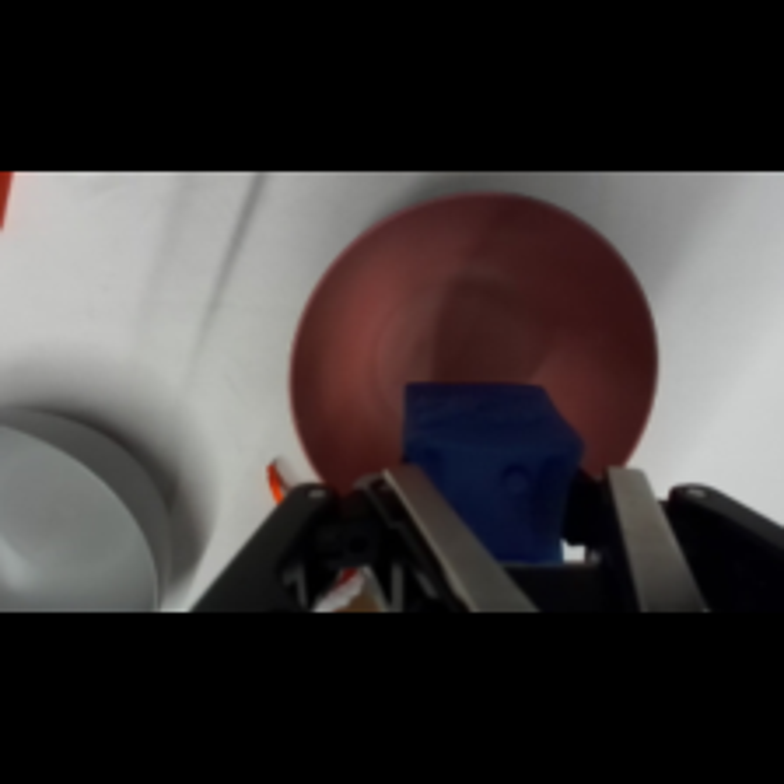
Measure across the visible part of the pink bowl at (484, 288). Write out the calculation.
Physical span ~ 16.9 cm
Edge pixels: (296, 348), (652, 328)
Span in the image = sqrt((652 - 296)**2 + (348 - 328)**2) = 357 px
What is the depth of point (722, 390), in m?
0.27
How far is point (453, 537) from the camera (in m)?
0.09
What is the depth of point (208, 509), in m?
0.28
